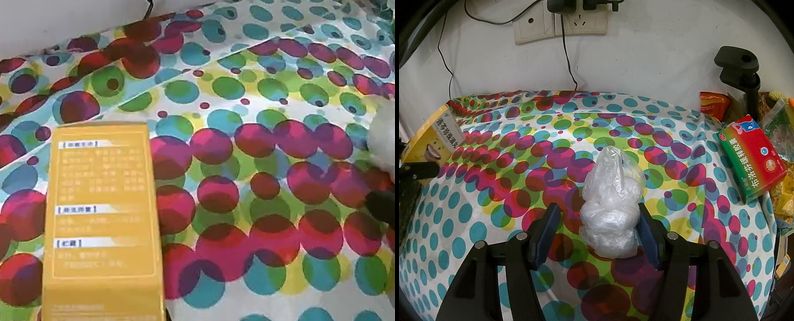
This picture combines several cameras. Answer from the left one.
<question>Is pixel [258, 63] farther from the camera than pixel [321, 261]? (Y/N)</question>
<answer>Y</answer>
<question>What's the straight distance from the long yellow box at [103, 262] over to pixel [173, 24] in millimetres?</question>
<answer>255 mm</answer>
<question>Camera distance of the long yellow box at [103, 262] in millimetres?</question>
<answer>79 mm</answer>
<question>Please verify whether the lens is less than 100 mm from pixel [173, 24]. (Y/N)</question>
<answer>N</answer>
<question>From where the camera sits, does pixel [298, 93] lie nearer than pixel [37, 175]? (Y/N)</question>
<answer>N</answer>
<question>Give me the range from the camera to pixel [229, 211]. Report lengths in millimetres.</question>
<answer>194 mm</answer>
